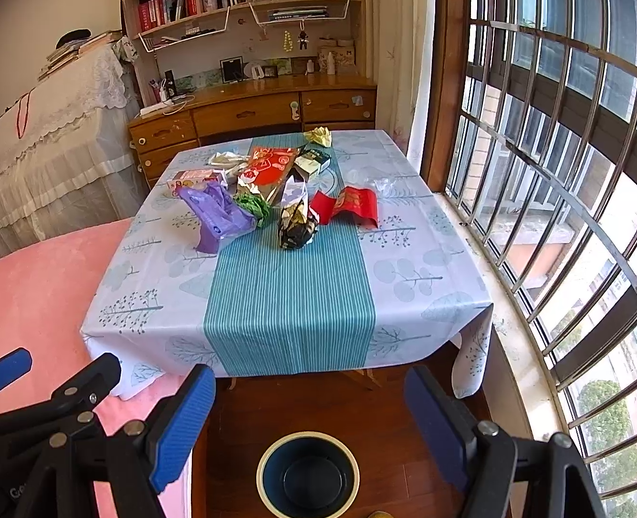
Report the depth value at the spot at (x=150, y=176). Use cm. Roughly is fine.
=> 130 cm
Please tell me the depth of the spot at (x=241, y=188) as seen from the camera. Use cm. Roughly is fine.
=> 57 cm
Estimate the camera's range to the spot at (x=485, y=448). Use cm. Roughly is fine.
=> 6 cm
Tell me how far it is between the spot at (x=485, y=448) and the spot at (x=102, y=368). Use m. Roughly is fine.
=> 0.17 m
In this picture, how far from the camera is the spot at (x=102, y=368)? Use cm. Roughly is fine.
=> 11 cm
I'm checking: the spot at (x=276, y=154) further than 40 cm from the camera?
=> yes
